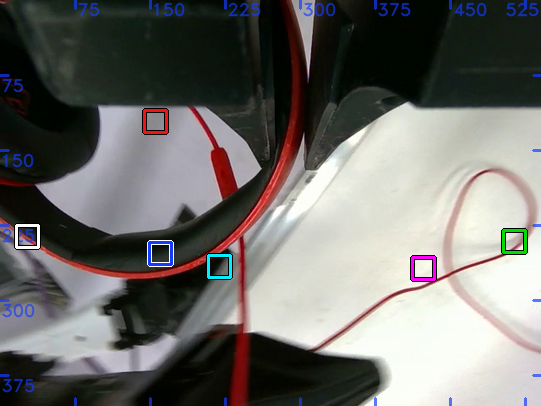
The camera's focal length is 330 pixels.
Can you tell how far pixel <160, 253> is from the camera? 5.5 inches
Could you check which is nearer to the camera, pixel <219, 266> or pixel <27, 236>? pixel <27, 236>
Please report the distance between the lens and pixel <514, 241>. 13.7 inches
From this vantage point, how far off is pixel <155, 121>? 20.1 inches
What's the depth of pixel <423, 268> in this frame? 15.2 inches
